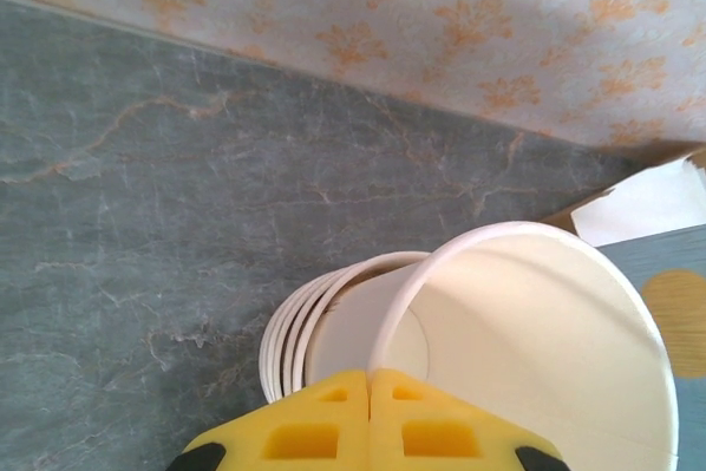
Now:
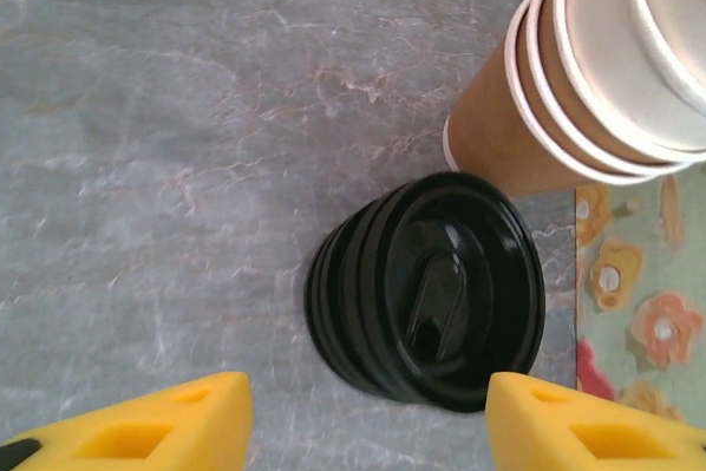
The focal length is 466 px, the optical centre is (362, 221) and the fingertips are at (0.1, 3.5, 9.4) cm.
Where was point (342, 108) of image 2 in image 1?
[175, 360]
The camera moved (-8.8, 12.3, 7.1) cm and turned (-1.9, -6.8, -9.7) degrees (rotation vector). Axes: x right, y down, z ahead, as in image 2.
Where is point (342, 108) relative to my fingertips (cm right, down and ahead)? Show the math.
Same point in image 1: (175, 360)
Lens distortion: small
With the camera's turn undone = (175, 360) rotated by (1.9, 6.8, 9.7) degrees = (219, 311)
Disparity in y = 311 - 108 = 203 px
Pixels from centre = 311 - 221 = 90 px
Depth = (focal length * move down - pixels from centre * move ahead) / disparity = (466 * 12.3 - 90 * 7.1) / 203 = (5731.8 - 639) / 203 = 5092.8 / 203 = 25.1 cm
Right of the camera = (x - centre x) * depth / focal length = (342 - 362) * 25.1 / 466 = -1.1 cm
Down from the camera = (y - centre y) * depth / focal length = (108 - 221) * 25.1 / 466 = -6.1 cm
From the fingertips = (right, down, depth) - fingertips = (-1.1, -6.1, 25.1) - (0.1, 3.5, 9.4) = (-1.2, -9.6, 15.7) cm
Would the fingertips close on that exact spot? no
